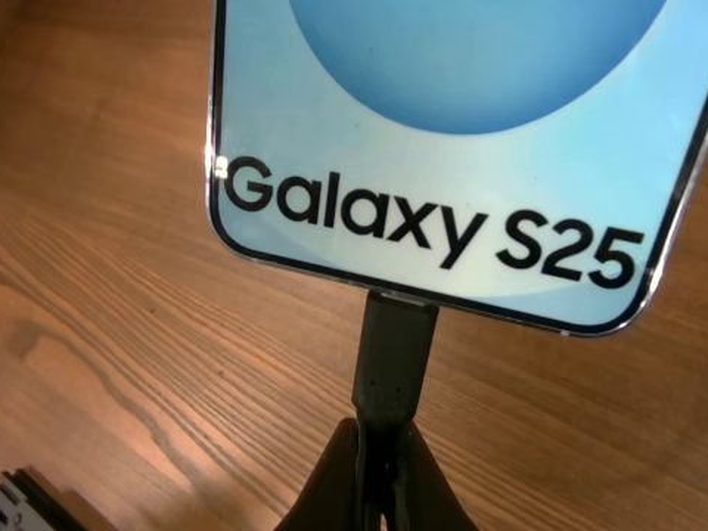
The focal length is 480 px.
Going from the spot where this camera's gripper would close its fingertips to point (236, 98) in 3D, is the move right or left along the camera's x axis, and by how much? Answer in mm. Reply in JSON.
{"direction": "left", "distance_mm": 23}

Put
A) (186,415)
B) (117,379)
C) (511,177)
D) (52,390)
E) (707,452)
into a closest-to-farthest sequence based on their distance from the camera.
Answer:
1. (511,177)
2. (707,452)
3. (186,415)
4. (117,379)
5. (52,390)

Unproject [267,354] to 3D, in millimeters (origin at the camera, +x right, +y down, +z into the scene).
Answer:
(-71, 75, 406)

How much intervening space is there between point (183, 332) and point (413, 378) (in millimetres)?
402

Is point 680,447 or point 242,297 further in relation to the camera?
point 242,297

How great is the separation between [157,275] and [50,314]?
0.476 ft

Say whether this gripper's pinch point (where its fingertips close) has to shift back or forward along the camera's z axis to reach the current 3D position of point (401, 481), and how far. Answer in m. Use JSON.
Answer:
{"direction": "back", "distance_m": 0.028}

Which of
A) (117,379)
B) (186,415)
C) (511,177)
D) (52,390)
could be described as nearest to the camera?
(511,177)

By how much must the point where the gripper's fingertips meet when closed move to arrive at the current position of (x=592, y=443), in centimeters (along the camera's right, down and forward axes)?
(14.8, 7.9, 20.2)

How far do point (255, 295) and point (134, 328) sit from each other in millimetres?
138

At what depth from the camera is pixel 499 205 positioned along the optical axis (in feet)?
0.216

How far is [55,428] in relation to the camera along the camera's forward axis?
48.2 centimetres

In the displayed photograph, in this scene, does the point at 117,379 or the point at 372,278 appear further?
the point at 117,379

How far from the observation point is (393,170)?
0.069m

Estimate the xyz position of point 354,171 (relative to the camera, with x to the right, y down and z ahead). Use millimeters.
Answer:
(0, -14, 71)

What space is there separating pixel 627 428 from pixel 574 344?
0.060 m

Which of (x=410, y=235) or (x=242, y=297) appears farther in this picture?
(x=242, y=297)

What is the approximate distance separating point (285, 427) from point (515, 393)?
18.1 cm

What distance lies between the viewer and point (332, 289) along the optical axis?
1.296ft

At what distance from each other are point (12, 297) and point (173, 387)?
26.2cm

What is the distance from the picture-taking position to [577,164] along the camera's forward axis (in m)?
0.062

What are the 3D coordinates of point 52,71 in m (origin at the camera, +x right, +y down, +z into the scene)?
(-0.386, -0.249, 0.629)

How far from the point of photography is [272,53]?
0.234ft

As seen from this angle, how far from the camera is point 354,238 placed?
73mm

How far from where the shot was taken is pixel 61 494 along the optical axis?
18.09 inches

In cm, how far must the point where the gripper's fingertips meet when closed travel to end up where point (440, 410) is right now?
26.1

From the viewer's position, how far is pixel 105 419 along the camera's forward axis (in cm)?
46.0
